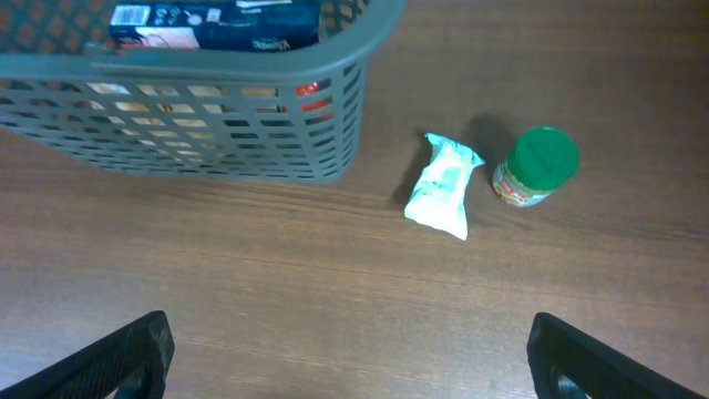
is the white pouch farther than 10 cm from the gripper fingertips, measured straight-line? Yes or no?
yes

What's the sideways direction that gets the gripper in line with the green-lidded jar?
right

